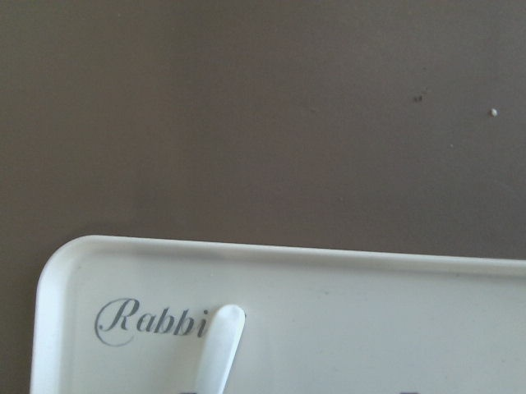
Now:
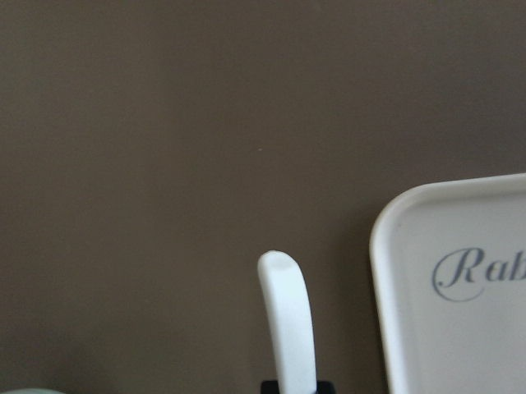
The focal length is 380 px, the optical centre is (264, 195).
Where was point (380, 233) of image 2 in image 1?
[54, 272]
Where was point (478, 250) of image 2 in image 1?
[135, 301]
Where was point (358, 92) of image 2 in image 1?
[75, 140]
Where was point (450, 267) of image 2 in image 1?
[111, 313]
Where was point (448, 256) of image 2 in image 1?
[112, 303]
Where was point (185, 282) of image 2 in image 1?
out of view
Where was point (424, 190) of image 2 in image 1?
[97, 240]
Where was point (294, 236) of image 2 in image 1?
out of view
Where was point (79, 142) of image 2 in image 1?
out of view
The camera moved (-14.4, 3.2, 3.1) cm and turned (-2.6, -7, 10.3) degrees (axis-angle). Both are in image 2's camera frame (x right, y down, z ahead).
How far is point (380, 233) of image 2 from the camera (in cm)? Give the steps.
Match in image 1: (54, 272)
Lens distortion: small
With the camera's turn undone = (54, 272) rotated by (2.6, 7, -10.3) degrees = (127, 281)
Disparity in x = 127 - 380 = -253 px
Pixels from centre = 127 - 264 = -137 px
Depth = (focal length * move right - pixels from centre * move ahead) / disparity = (380 * (-14.4) - (-137) * 3.1) / (-253) = (-5472 - (-424.7)) / (-253) = -5047.3 / (-253) = 19.9 cm
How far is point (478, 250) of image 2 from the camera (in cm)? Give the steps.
Match in image 1: (135, 301)
Lens distortion: small
With the camera's turn undone = (135, 301) rotated by (2.6, 7, -10.3) degrees = (204, 296)
Disparity in x = 204 - 478 = -274 px
Pixels from centre = 204 - 264 = -60 px
Depth = (focal length * move right - pixels from centre * move ahead) / disparity = (380 * (-14.4) - (-60) * 3.1) / (-274) = (-5472 - (-186)) / (-274) = -5286 / (-274) = 19.3 cm
